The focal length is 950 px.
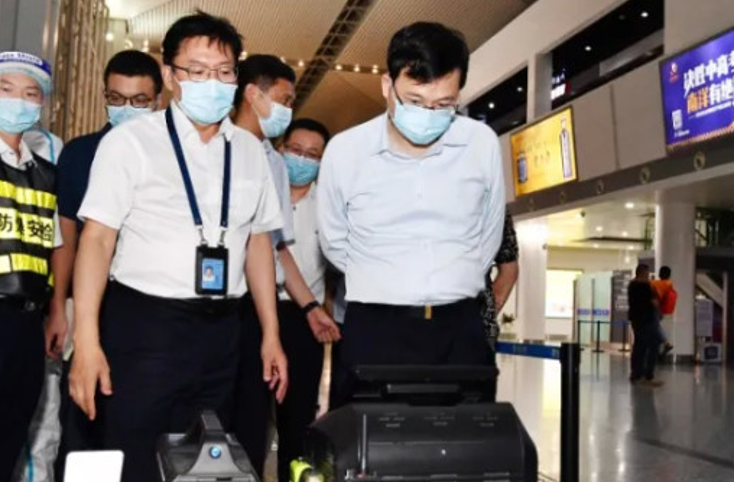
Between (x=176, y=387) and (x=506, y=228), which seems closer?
(x=176, y=387)

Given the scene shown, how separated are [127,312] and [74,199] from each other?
1.01 metres

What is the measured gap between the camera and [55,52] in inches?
355

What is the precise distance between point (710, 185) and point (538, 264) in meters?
6.95

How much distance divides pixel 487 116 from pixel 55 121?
10.9 metres

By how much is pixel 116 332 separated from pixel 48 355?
1059mm

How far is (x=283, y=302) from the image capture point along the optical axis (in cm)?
314

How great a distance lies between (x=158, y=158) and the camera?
2.05 m

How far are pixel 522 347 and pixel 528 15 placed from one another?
41.9ft

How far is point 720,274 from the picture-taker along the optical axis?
16.4 m

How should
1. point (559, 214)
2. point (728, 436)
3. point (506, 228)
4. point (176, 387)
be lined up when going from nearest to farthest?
point (176, 387)
point (506, 228)
point (728, 436)
point (559, 214)

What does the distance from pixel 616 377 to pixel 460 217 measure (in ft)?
34.0

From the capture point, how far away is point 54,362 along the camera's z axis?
2.92 metres

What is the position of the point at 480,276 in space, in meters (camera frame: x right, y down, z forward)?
(0.26, 0.08, 2.18)

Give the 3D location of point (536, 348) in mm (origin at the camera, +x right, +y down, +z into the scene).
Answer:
(660, 417, 3668)

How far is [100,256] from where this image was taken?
1.95 meters

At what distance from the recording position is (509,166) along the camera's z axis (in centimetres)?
1633

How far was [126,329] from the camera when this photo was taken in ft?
6.42

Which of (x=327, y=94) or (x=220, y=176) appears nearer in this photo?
(x=220, y=176)

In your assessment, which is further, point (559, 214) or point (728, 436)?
point (559, 214)

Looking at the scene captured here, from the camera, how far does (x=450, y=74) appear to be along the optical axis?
206cm

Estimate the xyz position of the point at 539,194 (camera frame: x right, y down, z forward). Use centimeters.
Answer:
(277, -75, 1511)

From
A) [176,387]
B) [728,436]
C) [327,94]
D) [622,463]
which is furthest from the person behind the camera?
[327,94]
